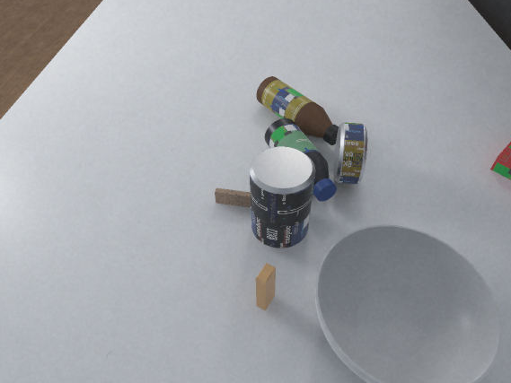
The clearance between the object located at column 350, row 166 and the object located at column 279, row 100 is 9mm.
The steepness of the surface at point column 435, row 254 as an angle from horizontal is 72°.
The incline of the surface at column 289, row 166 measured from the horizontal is 0°.
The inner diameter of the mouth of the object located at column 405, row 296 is 167mm.
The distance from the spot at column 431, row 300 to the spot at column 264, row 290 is 186mm.
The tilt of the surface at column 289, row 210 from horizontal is 90°.
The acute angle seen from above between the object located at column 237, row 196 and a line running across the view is 11°.
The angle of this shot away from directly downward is 42°.
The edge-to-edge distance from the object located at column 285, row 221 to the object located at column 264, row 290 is 56mm.
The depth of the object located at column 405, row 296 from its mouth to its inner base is 61mm.
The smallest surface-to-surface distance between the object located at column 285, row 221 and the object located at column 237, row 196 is 8mm.
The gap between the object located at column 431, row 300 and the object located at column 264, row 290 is 42mm.
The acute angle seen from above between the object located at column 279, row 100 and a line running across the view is 52°.
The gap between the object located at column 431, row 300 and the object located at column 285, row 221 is 51mm.
